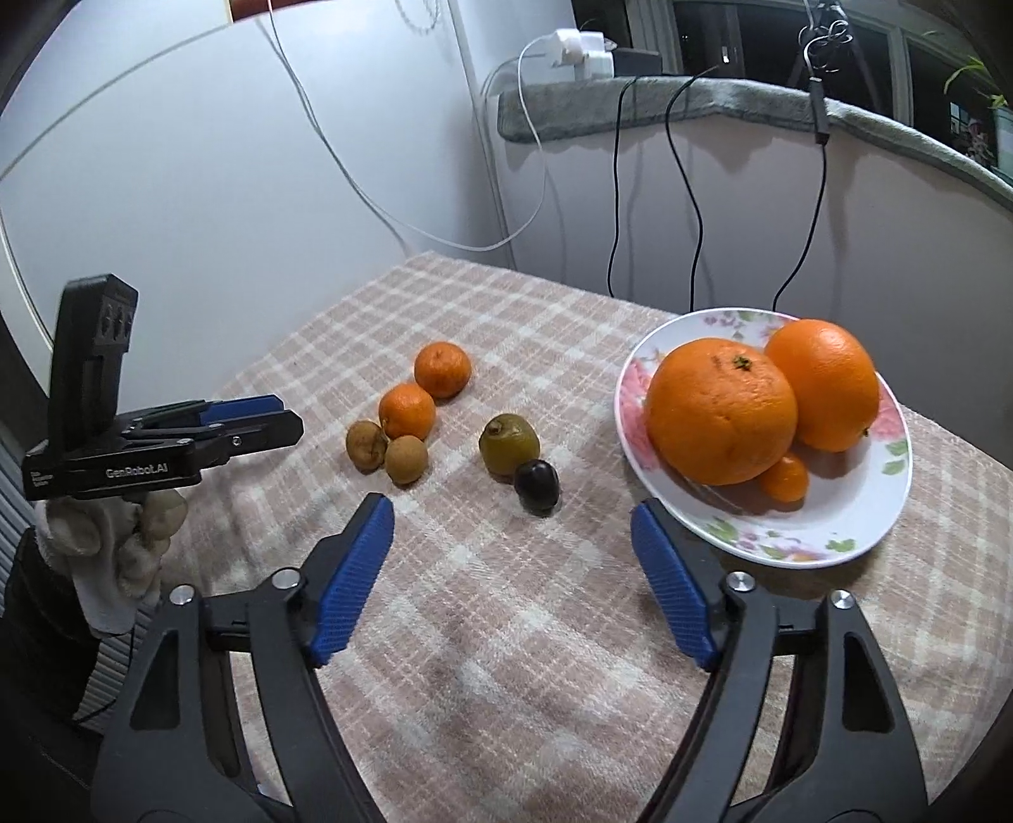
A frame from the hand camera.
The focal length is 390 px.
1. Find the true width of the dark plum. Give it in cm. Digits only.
2.1
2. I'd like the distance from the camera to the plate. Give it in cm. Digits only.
12.4
